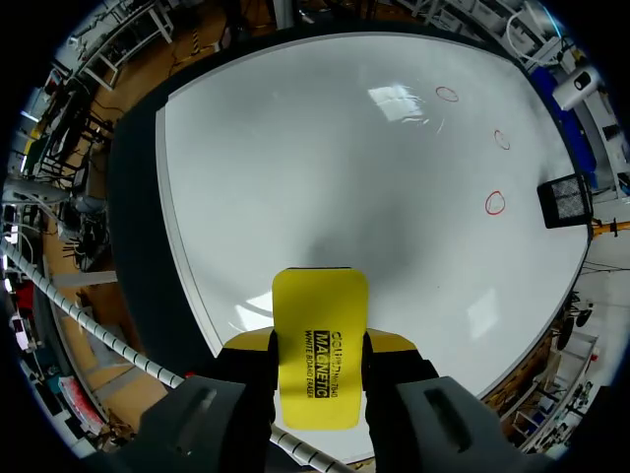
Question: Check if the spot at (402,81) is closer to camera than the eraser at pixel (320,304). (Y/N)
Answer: N.

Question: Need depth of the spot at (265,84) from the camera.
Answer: 18.8 cm.

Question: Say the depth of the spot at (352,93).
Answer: 18.8 cm.

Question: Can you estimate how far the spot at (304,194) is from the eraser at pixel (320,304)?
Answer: 11.2 cm.

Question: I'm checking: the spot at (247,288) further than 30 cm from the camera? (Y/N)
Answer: N.

